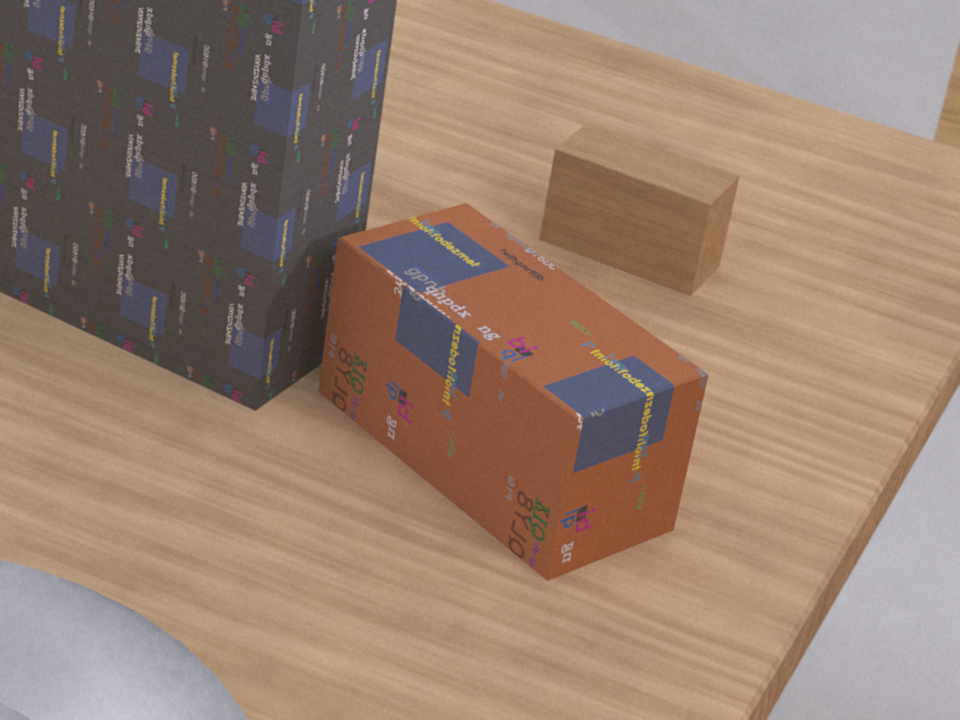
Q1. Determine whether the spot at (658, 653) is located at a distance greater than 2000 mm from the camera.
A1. no

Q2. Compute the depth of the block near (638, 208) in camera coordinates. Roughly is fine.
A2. 1061 mm

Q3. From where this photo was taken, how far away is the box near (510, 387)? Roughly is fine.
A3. 871 mm

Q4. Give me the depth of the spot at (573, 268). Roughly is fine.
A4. 1074 mm

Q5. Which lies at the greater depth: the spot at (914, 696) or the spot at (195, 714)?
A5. the spot at (914, 696)

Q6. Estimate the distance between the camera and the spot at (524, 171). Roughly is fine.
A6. 1143 mm

